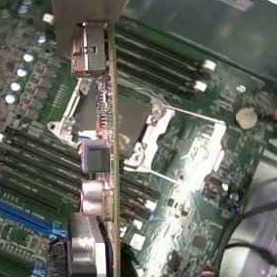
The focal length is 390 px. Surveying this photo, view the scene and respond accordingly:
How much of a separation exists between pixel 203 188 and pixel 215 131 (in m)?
0.070

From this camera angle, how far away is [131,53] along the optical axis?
0.356 metres

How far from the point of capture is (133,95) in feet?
1.171

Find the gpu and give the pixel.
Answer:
(102,185)

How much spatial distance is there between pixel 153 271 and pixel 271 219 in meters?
0.125

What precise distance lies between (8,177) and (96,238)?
0.236 m

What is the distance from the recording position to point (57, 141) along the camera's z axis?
346 mm

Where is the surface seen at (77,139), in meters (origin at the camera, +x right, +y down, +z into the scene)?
(-0.056, 0.001, 0.348)

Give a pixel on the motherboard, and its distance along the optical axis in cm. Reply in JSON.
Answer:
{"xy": [5, 156], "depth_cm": 33.5}

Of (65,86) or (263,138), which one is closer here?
(65,86)

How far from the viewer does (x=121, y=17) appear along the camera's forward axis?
14.05 inches

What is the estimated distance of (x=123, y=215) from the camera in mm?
349

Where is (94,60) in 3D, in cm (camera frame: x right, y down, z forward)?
(-1.5, -2.6, 12.7)

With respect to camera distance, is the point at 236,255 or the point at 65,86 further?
the point at 236,255

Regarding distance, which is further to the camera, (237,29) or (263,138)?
(263,138)

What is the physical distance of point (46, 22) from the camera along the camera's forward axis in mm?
342

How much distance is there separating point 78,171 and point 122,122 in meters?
0.060

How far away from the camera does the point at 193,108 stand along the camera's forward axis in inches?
14.46

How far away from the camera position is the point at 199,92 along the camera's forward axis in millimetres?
364
